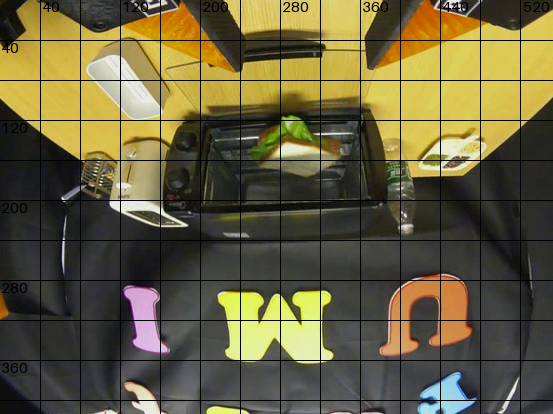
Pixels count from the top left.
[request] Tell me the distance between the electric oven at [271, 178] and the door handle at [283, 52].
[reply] 0.35 m
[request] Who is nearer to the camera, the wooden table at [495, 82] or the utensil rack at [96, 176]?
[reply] the wooden table
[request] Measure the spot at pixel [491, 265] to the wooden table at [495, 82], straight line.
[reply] 0.65 m
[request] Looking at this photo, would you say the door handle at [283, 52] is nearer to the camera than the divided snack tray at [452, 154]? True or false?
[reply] true
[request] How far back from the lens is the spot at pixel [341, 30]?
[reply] 0.23 m
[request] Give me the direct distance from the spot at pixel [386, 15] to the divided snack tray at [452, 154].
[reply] 0.56 m
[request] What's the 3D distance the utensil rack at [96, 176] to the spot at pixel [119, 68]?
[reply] 0.36 m
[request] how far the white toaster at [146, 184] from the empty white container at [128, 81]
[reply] 0.22 m
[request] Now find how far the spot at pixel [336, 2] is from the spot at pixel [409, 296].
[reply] 0.78 m
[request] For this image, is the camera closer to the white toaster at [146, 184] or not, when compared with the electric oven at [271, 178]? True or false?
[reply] true
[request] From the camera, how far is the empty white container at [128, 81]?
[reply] 0.30 m
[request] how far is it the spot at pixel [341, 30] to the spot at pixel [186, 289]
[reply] 0.82 m
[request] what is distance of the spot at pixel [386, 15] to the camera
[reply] 0.08 m
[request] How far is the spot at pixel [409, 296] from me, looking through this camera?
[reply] 0.65 m
